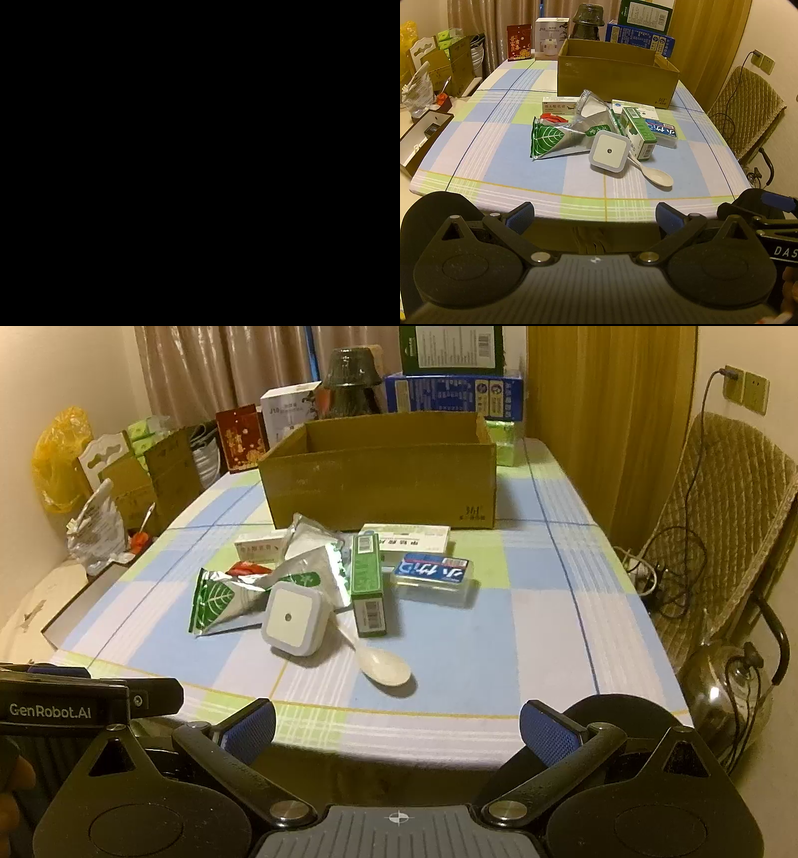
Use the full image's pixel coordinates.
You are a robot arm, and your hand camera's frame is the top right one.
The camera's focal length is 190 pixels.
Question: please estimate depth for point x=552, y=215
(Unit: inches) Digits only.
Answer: 10.4

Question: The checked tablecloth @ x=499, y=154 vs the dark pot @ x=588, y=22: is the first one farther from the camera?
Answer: no

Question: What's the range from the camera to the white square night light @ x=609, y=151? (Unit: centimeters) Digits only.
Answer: 31.9

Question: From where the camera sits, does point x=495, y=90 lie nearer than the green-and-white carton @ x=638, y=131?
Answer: no

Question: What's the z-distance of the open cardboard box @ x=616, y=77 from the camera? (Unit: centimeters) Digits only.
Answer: 44.4

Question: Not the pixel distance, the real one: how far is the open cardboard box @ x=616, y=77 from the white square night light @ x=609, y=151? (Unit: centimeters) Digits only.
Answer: 23.5

